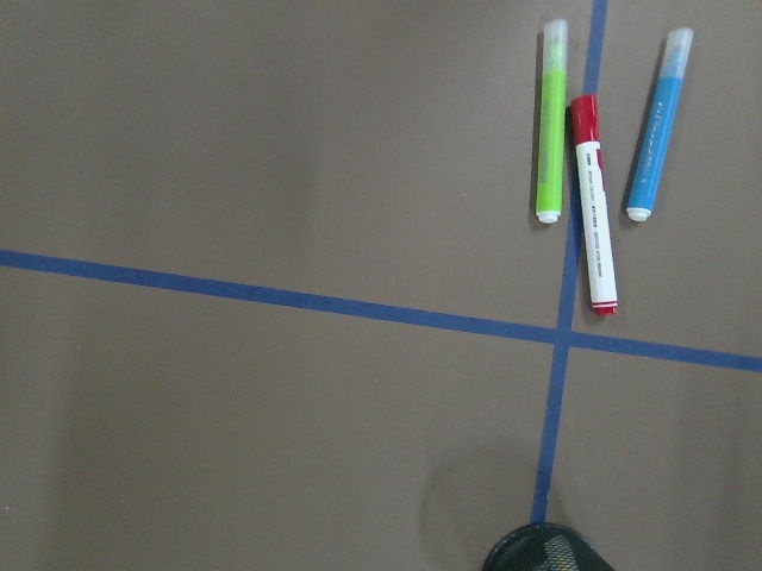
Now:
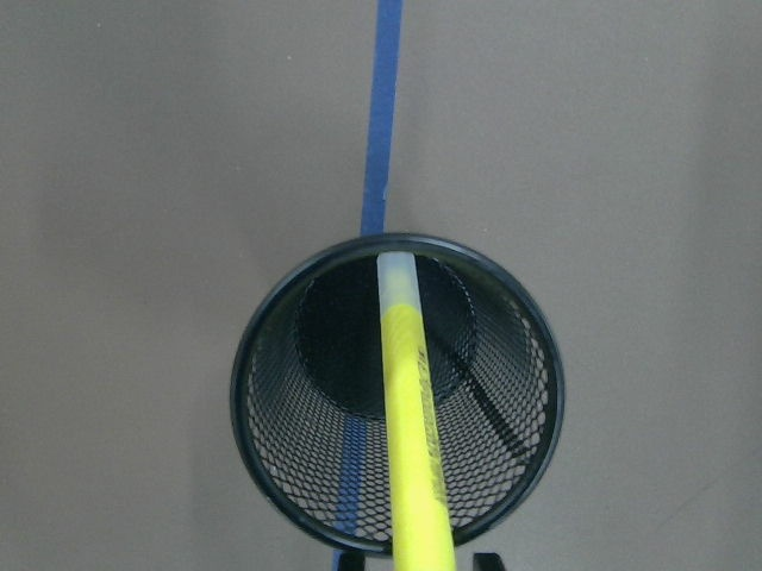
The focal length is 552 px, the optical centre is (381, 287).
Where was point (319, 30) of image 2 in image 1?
[514, 392]
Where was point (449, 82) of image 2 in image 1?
[593, 428]
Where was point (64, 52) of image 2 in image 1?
[352, 398]
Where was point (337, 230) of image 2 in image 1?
[517, 520]
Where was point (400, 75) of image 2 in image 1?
[562, 422]
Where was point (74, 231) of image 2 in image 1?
[343, 515]
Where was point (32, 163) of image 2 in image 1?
[322, 468]
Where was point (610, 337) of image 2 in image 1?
out of view
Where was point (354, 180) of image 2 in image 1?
[530, 487]
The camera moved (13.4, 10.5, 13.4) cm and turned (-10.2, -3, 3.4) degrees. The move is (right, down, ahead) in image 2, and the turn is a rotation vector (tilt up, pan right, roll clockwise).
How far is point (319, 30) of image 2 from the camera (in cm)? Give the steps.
Same point in image 1: (514, 392)
Lens distortion: small
With the camera's turn undone = (514, 392) rotated by (10.2, 3, -3.4) degrees = (546, 284)
Parallax in y = 284 - 30 = 254 px
Pixels from centre = 284 - 287 = -3 px
Depth = (focal length * move down - pixels from centre * move ahead) / parallax = (552 * 10.5 - (-3) * 13.4) / 254 = (5796 - (-40.2)) / 254 = 5836.2 / 254 = 23.0 cm
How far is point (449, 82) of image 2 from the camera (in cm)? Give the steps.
Same point in image 1: (593, 428)
Lens distortion: small
With the camera's turn undone = (593, 428) rotated by (10.2, 3, -3.4) degrees = (626, 315)
Parallax in y = 315 - 82 = 233 px
Pixels from centre = 315 - 287 = 28 px
Depth = (focal length * move down - pixels from centre * move ahead) / parallax = (552 * 10.5 - 28 * 13.4) / 233 = (5796 - 375.2) / 233 = 5420.8 / 233 = 23.3 cm
